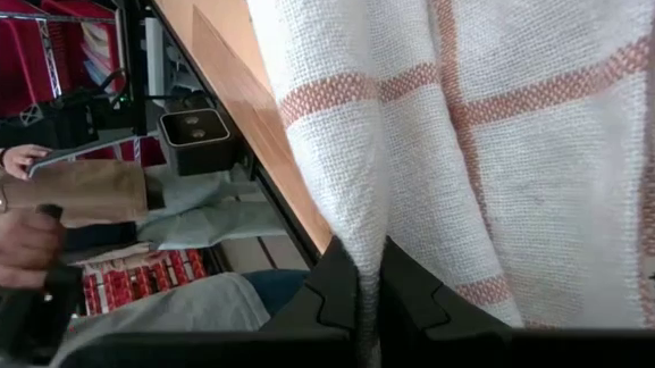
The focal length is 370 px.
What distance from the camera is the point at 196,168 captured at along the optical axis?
0.263 metres

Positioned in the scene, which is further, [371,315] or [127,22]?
[127,22]

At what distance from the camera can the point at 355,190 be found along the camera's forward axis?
88mm

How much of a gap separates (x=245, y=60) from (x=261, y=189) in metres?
0.093

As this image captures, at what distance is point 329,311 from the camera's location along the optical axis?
0.062 metres

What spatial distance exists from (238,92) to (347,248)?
0.225m

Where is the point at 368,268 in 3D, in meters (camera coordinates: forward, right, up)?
(0.084, 0.009, -0.020)

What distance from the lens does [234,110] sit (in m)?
0.297

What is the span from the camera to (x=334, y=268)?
0.081 meters

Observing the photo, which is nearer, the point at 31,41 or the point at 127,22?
the point at 127,22

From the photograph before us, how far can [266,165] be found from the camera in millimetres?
259

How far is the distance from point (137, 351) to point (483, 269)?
0.335ft

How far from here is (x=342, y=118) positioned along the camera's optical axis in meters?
0.089

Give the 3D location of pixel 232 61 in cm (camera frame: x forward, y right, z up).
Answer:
(28.7, -7.4, 9.5)

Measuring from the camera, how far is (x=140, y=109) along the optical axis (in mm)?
635

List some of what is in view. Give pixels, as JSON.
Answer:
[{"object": "cloth", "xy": [512, 134]}]

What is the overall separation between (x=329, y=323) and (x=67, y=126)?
27.03 inches

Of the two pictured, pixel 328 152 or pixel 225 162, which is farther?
pixel 225 162
